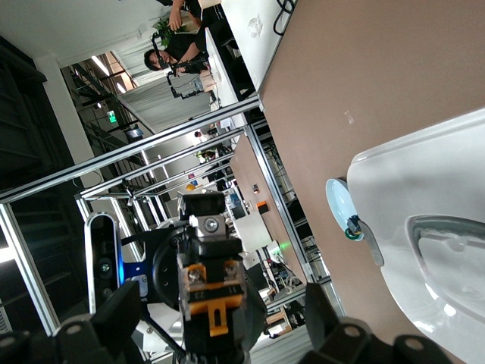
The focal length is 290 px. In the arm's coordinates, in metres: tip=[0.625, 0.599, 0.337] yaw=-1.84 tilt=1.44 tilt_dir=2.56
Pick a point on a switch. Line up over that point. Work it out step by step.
Switch: pixel (213, 293)
Going straight down, the gripper lands at: (225, 290)
Gap right in the image ≈ -0.001 m
Gap up in the image ≈ 0.005 m
Image right, in the arm's axes = (cos(yaw), sin(yaw)) = (cos(-1.84), sin(-1.84)) = (-0.266, -0.964)
Image up, in the arm's axes = (-sin(yaw), cos(yaw)) = (0.964, -0.266)
Move = gap right × image right + gap up × image up = -0.001 × (-0.266, -0.964) + 0.005 × (0.964, -0.266) = (0.005, 0.000) m
Goal = tip + move = (0.625, 0.599) + (0.005, 0.000) = (0.630, 0.599) m
Distance to move = √(0.005² + 0.000²) = 0.005 m
Lined up already (within 0.02 m)? 0.005 < 0.02, so yes
